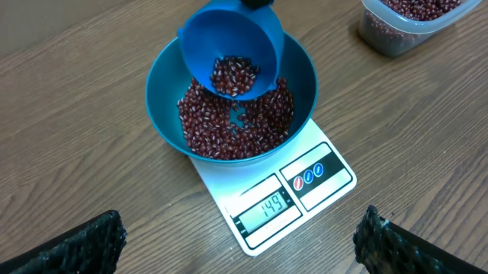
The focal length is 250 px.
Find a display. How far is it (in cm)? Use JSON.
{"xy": [271, 205], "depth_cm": 27.2}
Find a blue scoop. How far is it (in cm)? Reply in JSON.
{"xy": [229, 30], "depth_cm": 19.7}
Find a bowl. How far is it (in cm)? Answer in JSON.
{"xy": [170, 76], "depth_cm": 27.5}
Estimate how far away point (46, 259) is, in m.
0.060
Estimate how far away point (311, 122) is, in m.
0.308
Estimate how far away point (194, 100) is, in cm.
29.3
